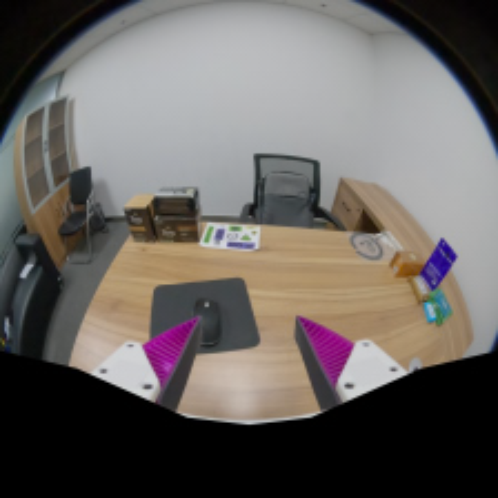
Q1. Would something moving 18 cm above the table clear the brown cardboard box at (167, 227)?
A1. yes

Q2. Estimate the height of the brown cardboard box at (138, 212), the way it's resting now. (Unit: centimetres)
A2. Its top is 15.0 cm up.

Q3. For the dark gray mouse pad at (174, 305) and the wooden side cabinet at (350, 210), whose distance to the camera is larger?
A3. The wooden side cabinet is more distant.

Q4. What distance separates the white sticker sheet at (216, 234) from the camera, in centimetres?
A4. 68.8 cm.

